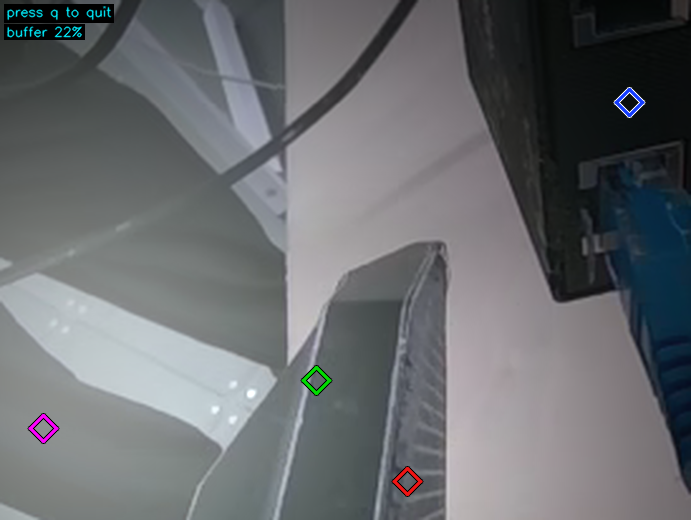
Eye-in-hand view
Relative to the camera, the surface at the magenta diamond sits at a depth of 93.0 cm.
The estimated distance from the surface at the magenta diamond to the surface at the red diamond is 91.1 cm.
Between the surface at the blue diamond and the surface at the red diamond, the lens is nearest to the surface at the red diamond.
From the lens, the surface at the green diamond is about 7.3 cm away.
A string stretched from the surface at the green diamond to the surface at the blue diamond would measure 4.8 cm.
